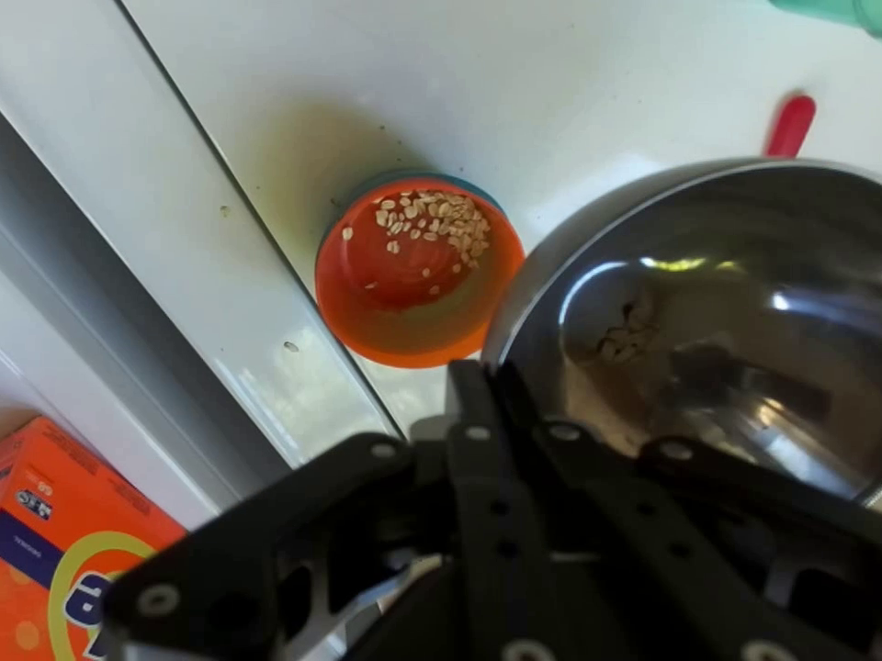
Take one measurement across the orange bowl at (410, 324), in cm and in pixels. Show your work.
Physical size ~ 11.6 cm
Edges: (370, 359), (457, 179)
Size in the image = sqrt((457 - 370)**2 + (359 - 179)**2) = 200 px
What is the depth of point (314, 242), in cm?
42.7
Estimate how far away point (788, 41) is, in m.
0.41
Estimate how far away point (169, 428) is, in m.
0.51
